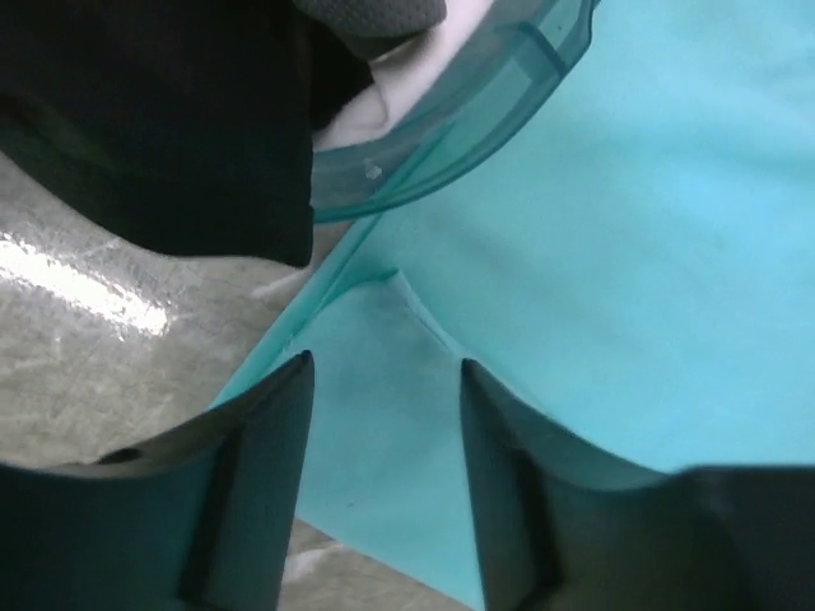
For the fingers to line up with the cloth at column 409, row 70, the hand should shift 6 mm right.
